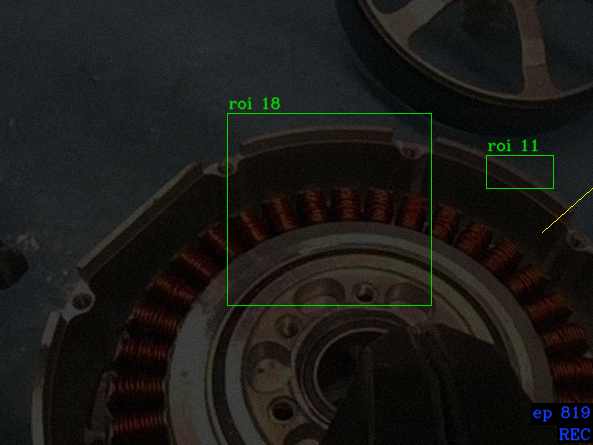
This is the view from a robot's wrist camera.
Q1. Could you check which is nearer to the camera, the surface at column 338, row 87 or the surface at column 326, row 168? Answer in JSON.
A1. {"estimate": "surface at column 326, row 168"}

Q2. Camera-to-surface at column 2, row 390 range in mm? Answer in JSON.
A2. {"estimate_mm": 130}

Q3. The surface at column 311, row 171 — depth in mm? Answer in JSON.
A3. {"estimate_mm": 127}

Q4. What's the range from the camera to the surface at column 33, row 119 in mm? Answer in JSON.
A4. {"estimate_mm": 169}

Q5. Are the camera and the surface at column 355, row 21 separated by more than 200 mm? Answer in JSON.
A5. {"estimate": false}

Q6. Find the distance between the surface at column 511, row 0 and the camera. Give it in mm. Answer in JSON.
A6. {"estimate_mm": 162}

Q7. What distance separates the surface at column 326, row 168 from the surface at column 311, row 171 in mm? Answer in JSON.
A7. {"estimate_mm": 3}

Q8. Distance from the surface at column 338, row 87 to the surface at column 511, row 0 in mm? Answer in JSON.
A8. {"estimate_mm": 46}

